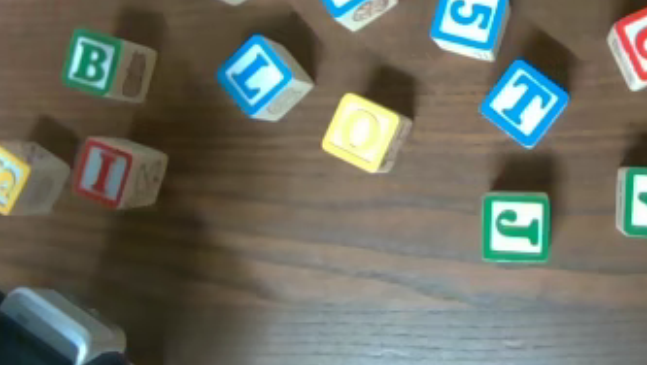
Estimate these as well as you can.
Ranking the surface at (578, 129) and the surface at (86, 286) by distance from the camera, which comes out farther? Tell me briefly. The surface at (86, 286) is deeper.
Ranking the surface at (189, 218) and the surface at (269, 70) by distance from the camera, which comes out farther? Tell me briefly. The surface at (189, 218) is deeper.
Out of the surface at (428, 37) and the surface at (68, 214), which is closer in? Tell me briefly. Should be the surface at (428, 37).
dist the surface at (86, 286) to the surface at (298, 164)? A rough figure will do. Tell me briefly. roughly 14cm
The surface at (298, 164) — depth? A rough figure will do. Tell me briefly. The camera is 34cm from the surface at (298, 164).
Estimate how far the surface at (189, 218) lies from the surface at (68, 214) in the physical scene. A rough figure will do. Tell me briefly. Looks like 7cm.
